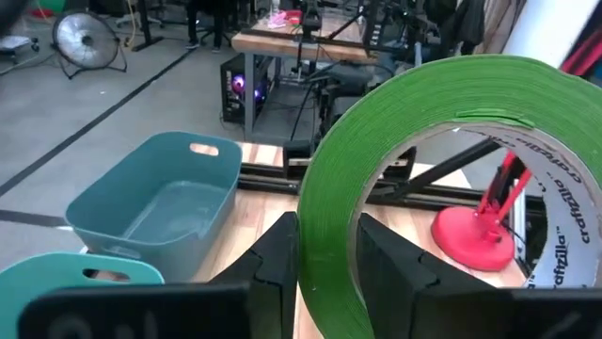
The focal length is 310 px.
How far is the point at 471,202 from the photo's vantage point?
67.2 centimetres

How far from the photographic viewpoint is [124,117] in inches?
95.87

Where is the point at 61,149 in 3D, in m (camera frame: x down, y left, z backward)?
(-0.157, 1.631, -2.035)

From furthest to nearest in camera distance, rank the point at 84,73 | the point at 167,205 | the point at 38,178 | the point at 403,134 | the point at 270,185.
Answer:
the point at 84,73
the point at 38,178
the point at 270,185
the point at 167,205
the point at 403,134

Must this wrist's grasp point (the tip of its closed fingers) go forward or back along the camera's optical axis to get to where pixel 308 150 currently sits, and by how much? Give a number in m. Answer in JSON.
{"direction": "forward", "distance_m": 0.321}

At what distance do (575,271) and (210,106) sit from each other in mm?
2821

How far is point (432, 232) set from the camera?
1.979ft

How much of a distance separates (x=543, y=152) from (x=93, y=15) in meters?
3.90

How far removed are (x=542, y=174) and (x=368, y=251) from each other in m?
0.07

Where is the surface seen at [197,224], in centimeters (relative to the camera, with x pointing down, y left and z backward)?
(9.6, 19.6, -56.2)

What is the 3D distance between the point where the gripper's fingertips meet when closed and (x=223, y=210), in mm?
438

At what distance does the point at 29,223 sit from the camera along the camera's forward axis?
1.52 metres

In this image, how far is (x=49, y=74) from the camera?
2972 millimetres

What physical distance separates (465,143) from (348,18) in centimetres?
132.9

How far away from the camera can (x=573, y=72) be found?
393 mm

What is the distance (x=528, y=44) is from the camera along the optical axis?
3236 millimetres

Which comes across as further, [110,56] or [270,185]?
[110,56]

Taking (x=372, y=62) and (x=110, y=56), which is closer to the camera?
(x=372, y=62)

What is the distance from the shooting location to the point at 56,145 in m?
2.07

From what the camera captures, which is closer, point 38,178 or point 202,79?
point 38,178

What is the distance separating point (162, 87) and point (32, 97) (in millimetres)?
1032

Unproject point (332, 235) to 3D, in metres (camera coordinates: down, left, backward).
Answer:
(0.021, -0.010, -0.101)

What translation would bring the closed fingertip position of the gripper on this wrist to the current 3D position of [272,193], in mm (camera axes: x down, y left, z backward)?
(26, 76, -545)

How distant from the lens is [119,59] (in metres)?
3.37

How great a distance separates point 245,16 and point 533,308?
4.00m

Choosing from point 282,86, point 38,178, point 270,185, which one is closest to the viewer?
point 270,185

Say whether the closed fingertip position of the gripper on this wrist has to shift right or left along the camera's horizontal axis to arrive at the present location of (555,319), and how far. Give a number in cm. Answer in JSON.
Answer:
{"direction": "right", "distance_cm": 2.0}
